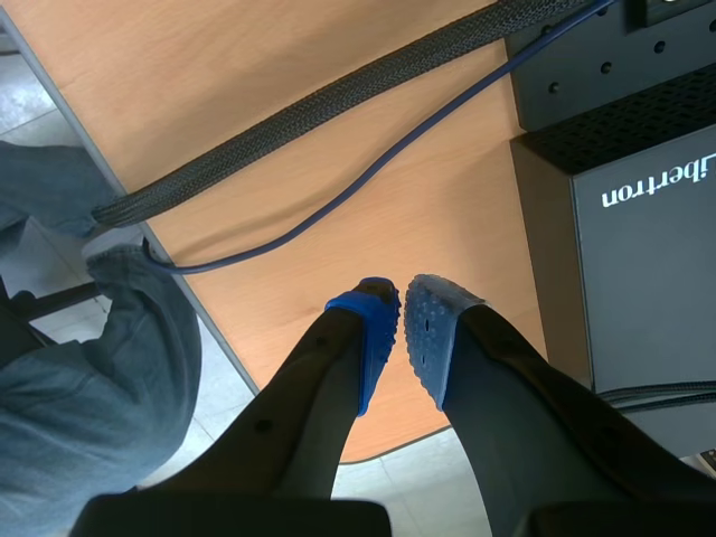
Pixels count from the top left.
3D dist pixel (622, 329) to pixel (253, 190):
23.4 centimetres
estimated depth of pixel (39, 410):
64.9 centimetres
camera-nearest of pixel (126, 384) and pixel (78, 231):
Pixel (126, 384)
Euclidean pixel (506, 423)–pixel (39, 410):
77.9 centimetres
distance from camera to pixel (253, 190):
27.3 centimetres
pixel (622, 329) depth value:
25.1 centimetres
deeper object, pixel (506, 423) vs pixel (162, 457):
Pixel (162, 457)
